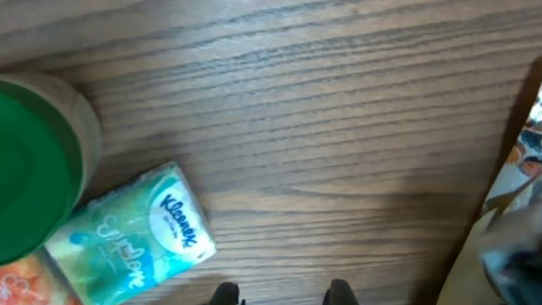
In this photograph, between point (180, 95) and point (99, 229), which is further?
point (180, 95)

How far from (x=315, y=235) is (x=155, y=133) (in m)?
0.12

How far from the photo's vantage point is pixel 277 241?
0.27 meters

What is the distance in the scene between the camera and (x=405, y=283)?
298 mm

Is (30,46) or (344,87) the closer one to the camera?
(30,46)

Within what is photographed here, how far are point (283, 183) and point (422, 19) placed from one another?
126mm

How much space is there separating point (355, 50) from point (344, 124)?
0.04 meters

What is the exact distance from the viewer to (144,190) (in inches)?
8.56

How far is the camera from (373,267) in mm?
289

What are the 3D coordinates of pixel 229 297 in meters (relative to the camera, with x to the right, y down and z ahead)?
(-0.008, 0.027, 0.082)

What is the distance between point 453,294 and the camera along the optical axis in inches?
11.42

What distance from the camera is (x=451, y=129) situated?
280 mm

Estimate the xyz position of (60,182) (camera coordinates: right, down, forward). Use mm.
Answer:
(-74, 10, 152)

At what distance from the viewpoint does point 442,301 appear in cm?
29.4

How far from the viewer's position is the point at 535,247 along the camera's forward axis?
7.68 inches

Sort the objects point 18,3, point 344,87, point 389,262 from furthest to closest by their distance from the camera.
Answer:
point 389,262 > point 344,87 > point 18,3

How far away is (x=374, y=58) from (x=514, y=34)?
9.4 cm

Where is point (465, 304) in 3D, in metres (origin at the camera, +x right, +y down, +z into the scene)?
(0.124, 0.097, 0.283)

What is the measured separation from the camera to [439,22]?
0.26 m

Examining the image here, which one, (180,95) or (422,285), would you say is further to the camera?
(422,285)

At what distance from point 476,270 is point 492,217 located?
3.7cm

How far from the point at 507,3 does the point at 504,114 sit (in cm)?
6.9

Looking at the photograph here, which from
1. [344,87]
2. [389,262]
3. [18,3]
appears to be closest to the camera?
[18,3]
